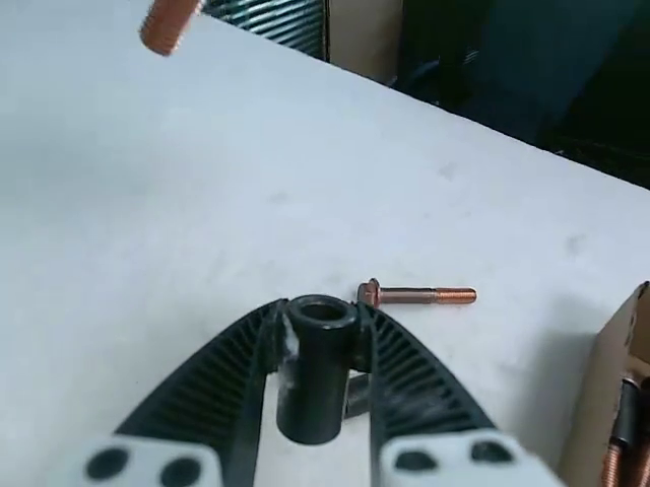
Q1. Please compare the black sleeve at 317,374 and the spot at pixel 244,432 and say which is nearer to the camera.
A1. the spot at pixel 244,432

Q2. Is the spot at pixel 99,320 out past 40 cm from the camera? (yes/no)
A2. no

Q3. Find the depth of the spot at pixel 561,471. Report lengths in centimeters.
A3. 20.9 cm

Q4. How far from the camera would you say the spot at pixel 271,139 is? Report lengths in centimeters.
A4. 38.8 cm

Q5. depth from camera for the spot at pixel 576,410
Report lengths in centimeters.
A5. 23.4 cm

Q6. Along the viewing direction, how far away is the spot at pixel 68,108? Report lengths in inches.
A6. 15.2 in

